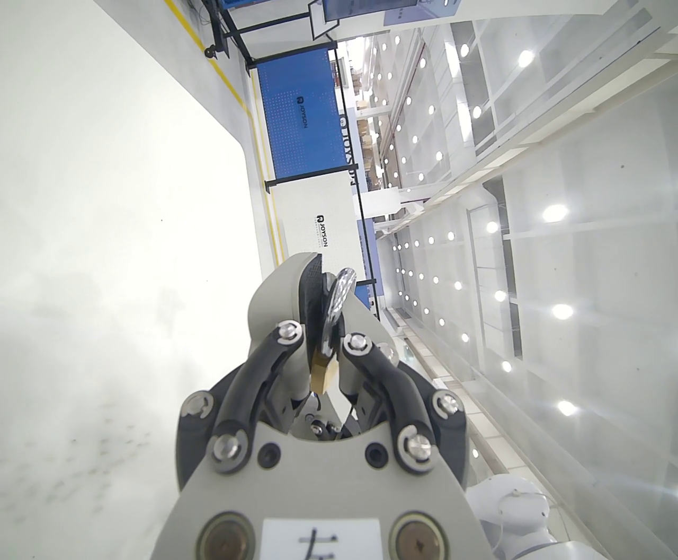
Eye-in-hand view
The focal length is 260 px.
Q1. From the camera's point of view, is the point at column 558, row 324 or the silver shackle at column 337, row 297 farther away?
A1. point at column 558, row 324

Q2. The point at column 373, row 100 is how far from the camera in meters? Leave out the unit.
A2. 6.16

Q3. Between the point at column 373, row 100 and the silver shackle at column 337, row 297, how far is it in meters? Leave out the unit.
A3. 7.60

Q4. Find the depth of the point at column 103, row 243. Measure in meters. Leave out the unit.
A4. 0.24

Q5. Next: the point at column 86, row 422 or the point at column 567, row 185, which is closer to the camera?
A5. point at column 86, row 422

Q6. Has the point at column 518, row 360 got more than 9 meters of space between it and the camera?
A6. No

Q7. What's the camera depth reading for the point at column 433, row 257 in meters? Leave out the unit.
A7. 6.81

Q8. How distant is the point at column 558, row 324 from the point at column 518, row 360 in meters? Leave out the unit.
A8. 1.16

